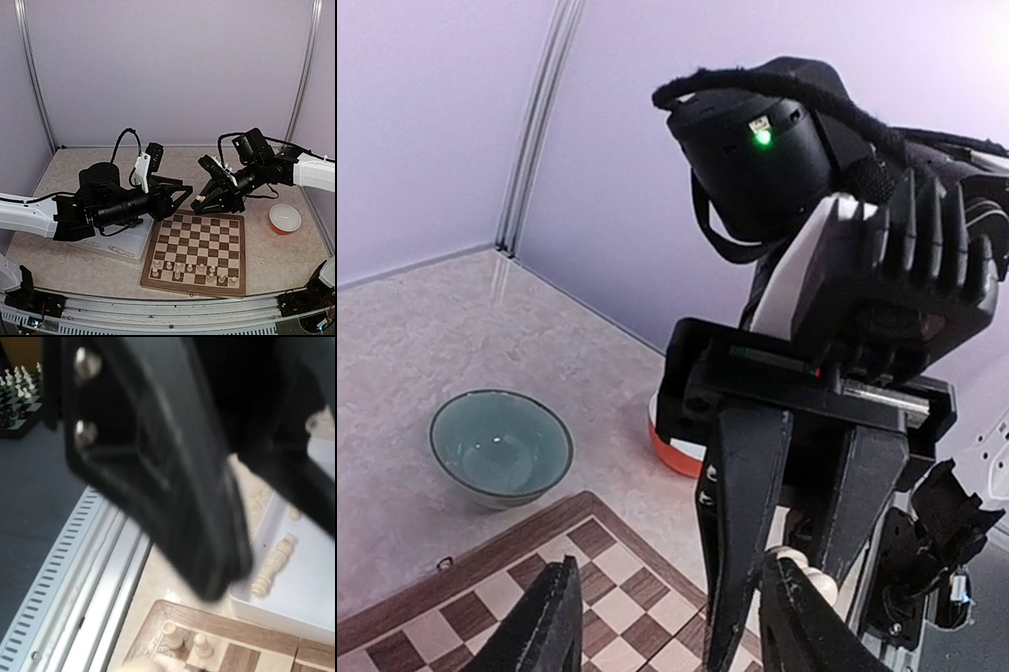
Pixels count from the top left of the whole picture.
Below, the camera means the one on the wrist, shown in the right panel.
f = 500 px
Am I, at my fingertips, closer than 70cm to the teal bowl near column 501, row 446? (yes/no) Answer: Yes.
